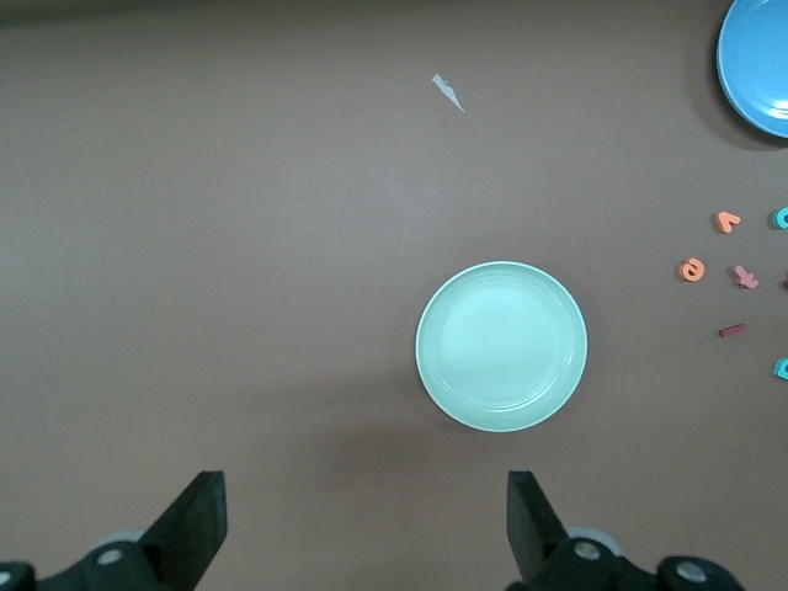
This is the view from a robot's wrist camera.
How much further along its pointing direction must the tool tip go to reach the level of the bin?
I can't tell, because I don't see any bin.
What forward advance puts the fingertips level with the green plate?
Estimated 0.401 m.
